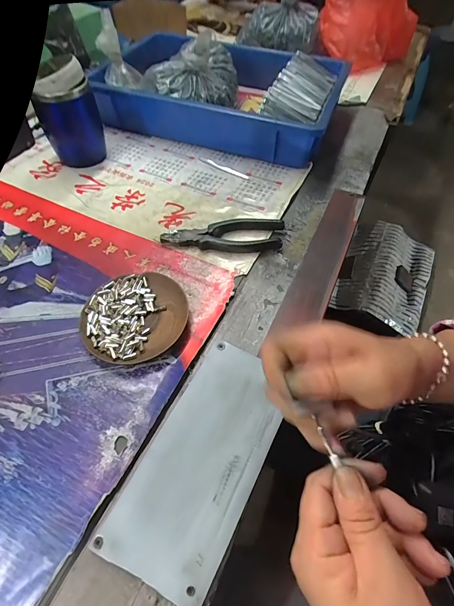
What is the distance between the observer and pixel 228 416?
0.295 meters

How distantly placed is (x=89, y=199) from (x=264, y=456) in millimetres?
427

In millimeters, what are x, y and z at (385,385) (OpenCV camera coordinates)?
(105, 55, 212)

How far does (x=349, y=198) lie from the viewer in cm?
48.5

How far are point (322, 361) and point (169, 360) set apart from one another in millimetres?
176

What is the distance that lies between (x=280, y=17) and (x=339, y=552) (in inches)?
35.35

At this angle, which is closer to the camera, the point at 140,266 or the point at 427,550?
the point at 427,550

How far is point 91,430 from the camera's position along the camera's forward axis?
296 mm

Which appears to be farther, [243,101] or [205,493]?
[243,101]

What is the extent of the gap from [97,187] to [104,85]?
0.185m

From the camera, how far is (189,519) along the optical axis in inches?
9.94

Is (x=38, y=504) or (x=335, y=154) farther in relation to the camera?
(x=335, y=154)

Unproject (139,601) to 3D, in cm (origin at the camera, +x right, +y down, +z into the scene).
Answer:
(-6.3, 21.6, 23.1)

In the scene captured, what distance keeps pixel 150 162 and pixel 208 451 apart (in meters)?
0.460

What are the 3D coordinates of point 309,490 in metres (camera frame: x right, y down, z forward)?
(0.051, 0.116, 0.198)

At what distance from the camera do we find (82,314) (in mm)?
357

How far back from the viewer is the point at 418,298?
1.090 metres

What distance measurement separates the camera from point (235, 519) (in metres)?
0.257

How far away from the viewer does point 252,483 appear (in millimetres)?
270

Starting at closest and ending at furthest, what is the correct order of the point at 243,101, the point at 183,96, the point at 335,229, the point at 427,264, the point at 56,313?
the point at 56,313, the point at 335,229, the point at 183,96, the point at 243,101, the point at 427,264

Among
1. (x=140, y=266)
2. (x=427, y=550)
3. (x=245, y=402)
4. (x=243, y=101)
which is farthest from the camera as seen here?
(x=243, y=101)

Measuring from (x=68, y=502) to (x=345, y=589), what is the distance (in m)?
0.217

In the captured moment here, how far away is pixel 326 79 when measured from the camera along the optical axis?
58.4cm
